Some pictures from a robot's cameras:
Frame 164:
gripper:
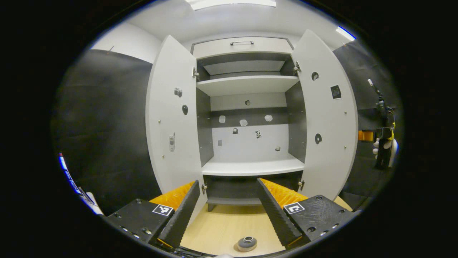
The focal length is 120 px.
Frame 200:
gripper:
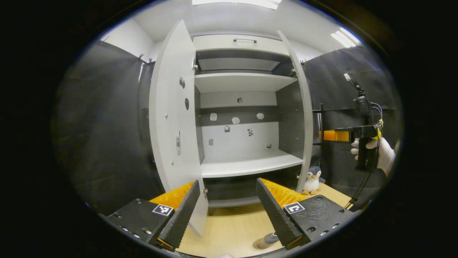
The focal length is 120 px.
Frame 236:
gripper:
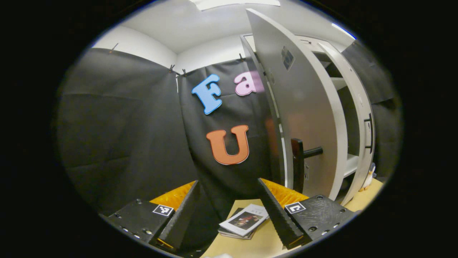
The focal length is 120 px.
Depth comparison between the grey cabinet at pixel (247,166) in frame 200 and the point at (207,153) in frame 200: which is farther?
The farther one is the point at (207,153) in frame 200.
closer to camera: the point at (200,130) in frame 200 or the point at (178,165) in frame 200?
Should be the point at (178,165) in frame 200.
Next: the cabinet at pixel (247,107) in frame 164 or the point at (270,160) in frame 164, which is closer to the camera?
Looks like the point at (270,160) in frame 164.
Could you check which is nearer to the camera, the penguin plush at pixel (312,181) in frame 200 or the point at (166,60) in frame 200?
The point at (166,60) in frame 200, I think.
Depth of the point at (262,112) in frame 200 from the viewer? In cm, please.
Looks like 68.4 cm.
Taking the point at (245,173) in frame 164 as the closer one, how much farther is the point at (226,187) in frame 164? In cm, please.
18.5 cm behind.
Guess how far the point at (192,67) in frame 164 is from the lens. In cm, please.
Somewhere near 39.5 cm.
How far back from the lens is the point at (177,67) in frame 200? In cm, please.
21.3 cm, roughly.
